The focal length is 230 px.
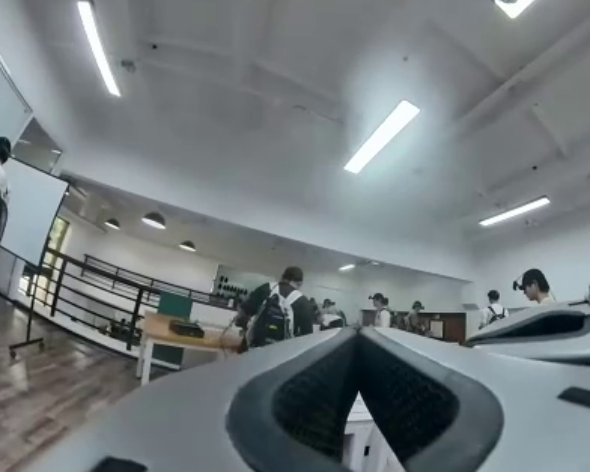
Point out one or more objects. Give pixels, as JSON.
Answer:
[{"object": "microwave", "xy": [375, 465]}]

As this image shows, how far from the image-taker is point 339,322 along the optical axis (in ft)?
9.55

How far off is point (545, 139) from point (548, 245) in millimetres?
2571

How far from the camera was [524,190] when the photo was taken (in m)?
2.69

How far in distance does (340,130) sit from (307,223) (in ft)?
5.21

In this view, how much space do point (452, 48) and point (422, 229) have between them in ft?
11.72

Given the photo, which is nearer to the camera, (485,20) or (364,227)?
(485,20)

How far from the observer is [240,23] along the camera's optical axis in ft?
6.80

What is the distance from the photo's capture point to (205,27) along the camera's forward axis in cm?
218.9

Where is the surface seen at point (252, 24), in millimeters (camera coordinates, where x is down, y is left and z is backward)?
(-2372, 647, -2067)

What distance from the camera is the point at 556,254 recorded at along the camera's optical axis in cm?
263.6

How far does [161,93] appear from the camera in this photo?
3279 millimetres

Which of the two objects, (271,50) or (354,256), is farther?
(354,256)

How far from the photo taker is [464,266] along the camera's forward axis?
439.4 centimetres

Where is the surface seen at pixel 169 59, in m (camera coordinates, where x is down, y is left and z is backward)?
(-2.414, 1.950, -2.684)

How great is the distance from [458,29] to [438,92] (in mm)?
809

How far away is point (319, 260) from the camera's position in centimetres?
668.4

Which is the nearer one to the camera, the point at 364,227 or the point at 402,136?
the point at 402,136
